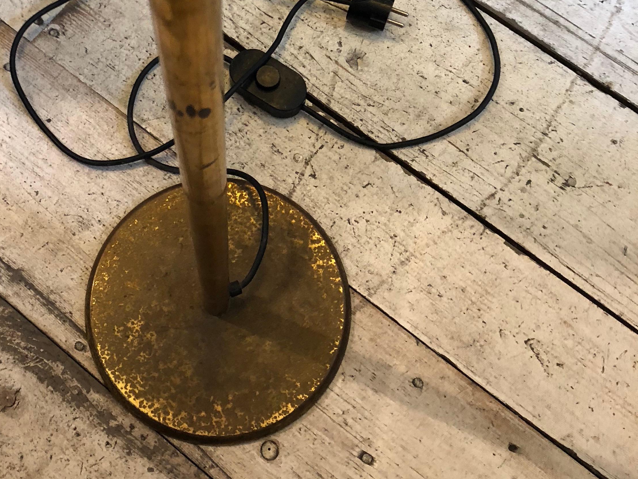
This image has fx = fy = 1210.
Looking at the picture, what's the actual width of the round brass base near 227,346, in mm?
roughly 238 millimetres
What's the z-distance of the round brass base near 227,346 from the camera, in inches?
roughly 43.0 inches
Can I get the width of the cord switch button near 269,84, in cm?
roughly 4.8 centimetres
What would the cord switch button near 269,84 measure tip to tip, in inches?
roughly 3.2 inches
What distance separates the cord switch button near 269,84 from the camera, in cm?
roughly 118.1 centimetres
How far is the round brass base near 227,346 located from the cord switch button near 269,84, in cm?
roughly 26.1 centimetres
